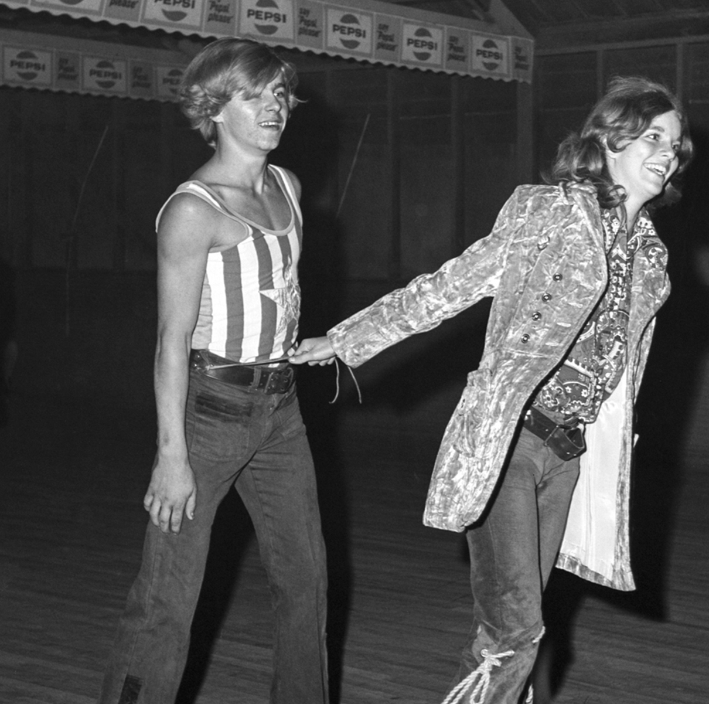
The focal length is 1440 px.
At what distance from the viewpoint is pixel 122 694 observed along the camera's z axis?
3323mm

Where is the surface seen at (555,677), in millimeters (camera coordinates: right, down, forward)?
(708, 1145, 5036)

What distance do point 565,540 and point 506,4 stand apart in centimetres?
969

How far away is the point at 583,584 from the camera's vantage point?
6.59 m

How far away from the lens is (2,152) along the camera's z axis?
1626 cm

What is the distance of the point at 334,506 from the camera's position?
29.3 ft

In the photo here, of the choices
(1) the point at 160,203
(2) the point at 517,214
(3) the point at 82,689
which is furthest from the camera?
(1) the point at 160,203

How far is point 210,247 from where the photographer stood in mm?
3292

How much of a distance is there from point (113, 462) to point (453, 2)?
5096 mm

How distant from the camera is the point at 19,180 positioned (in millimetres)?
16235

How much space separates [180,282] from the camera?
10.6ft

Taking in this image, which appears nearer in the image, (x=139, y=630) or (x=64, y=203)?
(x=139, y=630)

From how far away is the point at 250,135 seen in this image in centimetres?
340

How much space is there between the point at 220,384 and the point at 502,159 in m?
9.58

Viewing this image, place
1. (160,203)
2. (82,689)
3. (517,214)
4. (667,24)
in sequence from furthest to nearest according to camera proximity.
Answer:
(160,203) > (667,24) > (82,689) > (517,214)

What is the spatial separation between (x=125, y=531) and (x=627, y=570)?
514 centimetres

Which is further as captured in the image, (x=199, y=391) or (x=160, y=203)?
(x=160, y=203)

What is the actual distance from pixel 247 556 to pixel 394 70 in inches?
283

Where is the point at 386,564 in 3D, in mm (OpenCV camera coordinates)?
(158, 1043, 7063)

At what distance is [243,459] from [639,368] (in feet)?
3.11

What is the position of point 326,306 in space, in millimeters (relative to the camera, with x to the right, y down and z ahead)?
(-261, -422, 13277)

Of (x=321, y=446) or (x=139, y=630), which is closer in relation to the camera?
(x=139, y=630)

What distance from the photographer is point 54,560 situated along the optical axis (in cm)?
712
